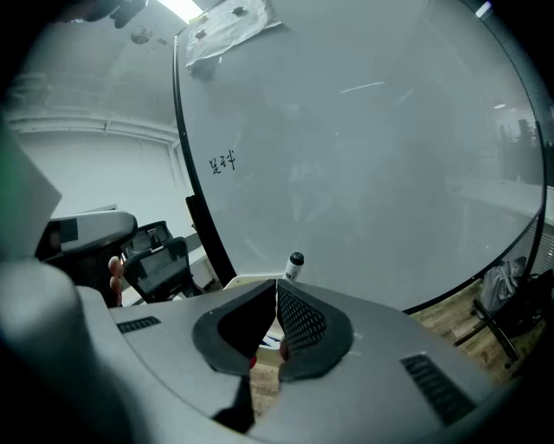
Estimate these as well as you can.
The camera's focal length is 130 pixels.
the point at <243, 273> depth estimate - 22.4 cm.
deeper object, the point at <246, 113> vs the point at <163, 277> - The point at <163, 277>.
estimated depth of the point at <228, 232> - 20.9 cm.
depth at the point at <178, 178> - 207.1 cm.
